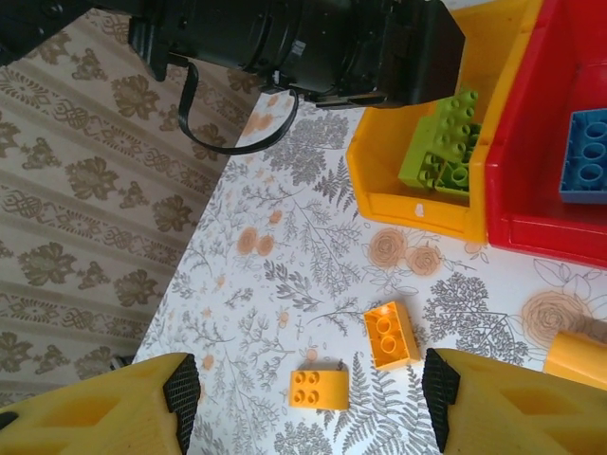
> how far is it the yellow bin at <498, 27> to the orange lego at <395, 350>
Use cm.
26.8 cm
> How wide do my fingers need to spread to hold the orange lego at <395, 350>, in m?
0.035 m
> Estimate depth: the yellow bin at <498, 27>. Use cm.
29.0 cm
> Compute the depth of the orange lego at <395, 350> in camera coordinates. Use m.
0.291 m
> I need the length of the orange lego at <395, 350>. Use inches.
2.0 in
